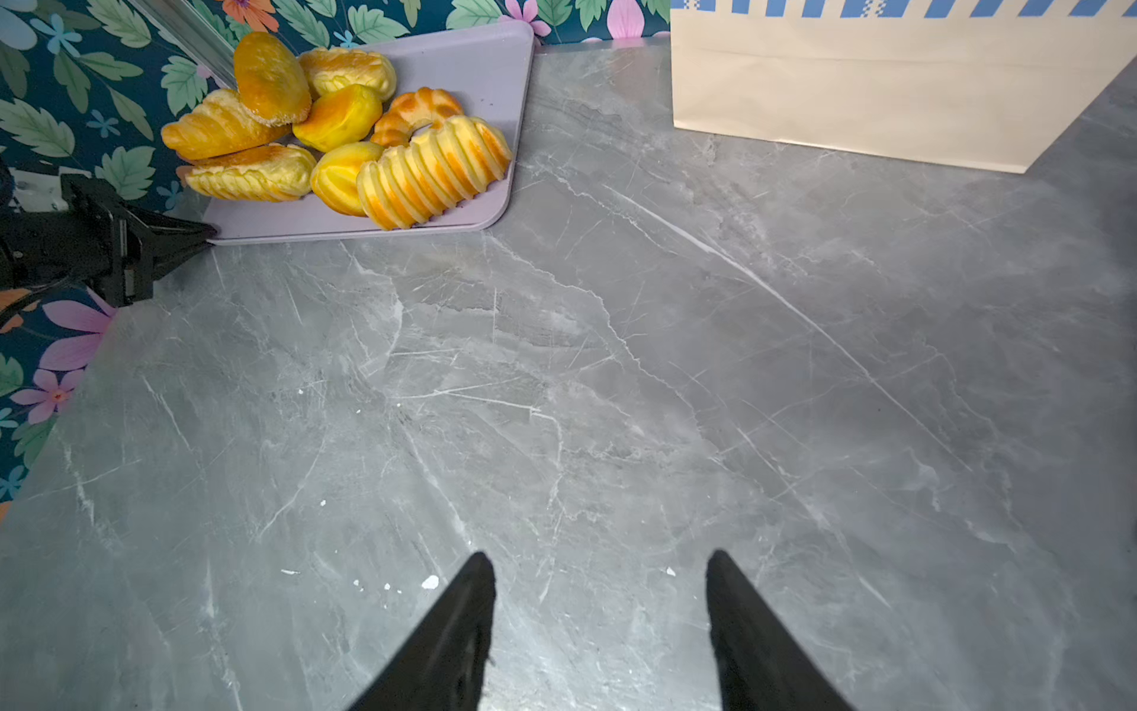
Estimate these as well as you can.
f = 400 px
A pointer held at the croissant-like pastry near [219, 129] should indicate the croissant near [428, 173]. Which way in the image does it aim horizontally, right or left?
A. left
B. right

B.

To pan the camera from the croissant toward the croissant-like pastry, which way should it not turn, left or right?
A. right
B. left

A.

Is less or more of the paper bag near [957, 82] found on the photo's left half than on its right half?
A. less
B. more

A.

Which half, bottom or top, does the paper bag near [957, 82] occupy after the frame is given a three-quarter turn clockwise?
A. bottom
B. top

B.

